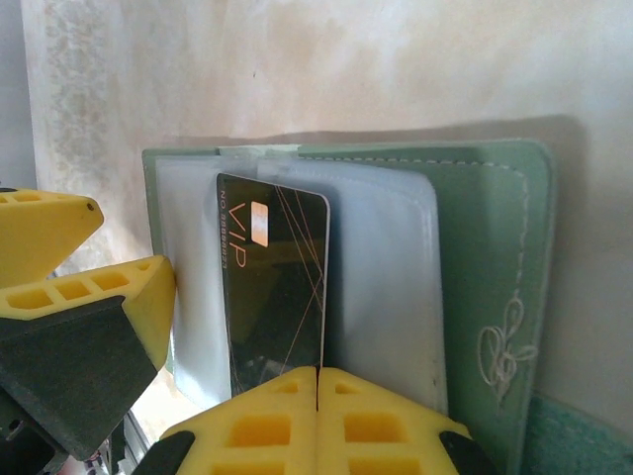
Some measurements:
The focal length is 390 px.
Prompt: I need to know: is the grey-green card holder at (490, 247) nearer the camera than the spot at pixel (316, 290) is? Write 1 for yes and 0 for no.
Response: 1

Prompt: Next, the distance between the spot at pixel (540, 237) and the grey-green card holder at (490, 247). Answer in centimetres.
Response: Approx. 0.8 centimetres

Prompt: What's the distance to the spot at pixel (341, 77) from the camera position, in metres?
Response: Approx. 0.091 metres

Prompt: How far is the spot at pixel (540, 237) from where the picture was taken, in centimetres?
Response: Approx. 6.3 centimetres

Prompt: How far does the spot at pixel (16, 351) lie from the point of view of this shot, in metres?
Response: Approx. 0.099 metres

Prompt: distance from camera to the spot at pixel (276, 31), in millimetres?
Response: Approx. 107 millimetres

